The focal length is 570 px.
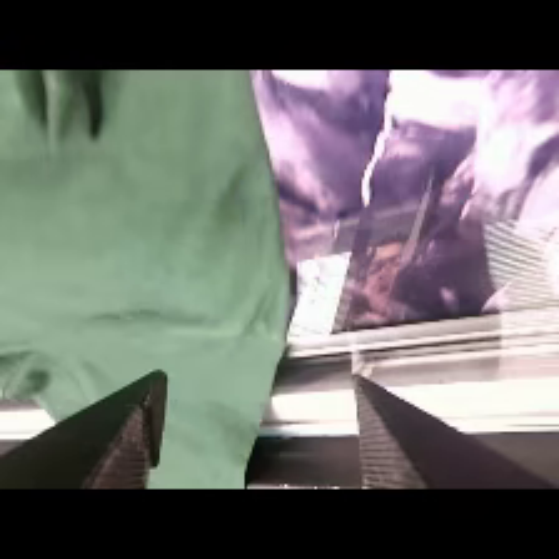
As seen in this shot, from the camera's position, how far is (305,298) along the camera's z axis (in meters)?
0.288

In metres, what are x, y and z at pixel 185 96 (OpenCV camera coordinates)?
(-0.022, -0.082, 0.218)

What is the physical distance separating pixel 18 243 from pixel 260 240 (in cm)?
13.7

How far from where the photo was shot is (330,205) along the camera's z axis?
9.45 inches

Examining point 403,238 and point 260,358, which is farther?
point 260,358

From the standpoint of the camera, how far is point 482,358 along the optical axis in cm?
28.3

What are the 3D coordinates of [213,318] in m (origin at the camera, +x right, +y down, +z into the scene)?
(-0.016, 0.004, 0.318)

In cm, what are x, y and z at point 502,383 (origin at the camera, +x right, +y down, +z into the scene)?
(13.2, 3.7, 29.1)

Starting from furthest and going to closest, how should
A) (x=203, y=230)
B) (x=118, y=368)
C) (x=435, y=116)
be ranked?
(x=118, y=368) > (x=203, y=230) > (x=435, y=116)

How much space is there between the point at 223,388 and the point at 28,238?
0.146 meters

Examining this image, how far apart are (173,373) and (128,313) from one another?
5.6 centimetres

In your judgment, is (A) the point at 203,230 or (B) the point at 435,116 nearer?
(B) the point at 435,116

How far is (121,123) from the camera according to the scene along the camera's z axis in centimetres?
23.6

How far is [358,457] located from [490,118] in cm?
21.7

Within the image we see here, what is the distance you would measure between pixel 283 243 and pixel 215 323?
0.251 ft

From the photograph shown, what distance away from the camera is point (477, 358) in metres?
0.284

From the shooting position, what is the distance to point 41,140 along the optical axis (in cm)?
25.4

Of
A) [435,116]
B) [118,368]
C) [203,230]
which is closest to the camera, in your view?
[435,116]

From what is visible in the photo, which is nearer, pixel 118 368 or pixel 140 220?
pixel 140 220

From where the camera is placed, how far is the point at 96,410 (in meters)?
0.132

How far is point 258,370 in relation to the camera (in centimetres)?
34.2

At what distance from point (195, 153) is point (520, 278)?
0.147m

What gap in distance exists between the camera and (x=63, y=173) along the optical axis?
265mm
